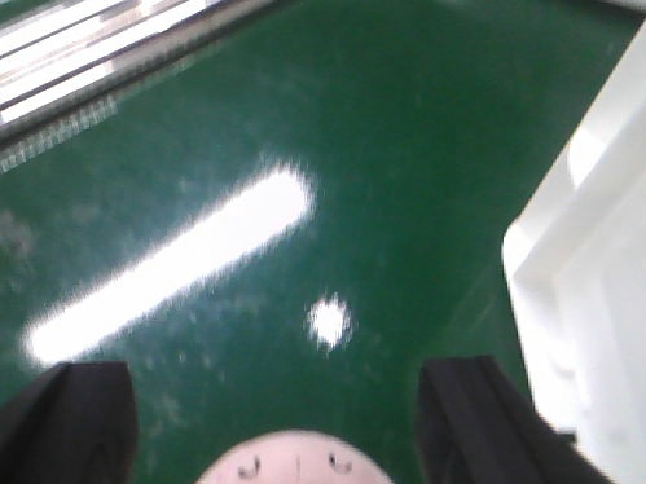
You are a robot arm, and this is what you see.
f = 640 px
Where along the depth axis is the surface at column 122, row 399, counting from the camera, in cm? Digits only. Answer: 10.5
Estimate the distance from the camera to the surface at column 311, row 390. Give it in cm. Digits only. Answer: 28.1
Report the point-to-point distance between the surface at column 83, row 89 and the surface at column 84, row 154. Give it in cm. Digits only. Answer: 4.7
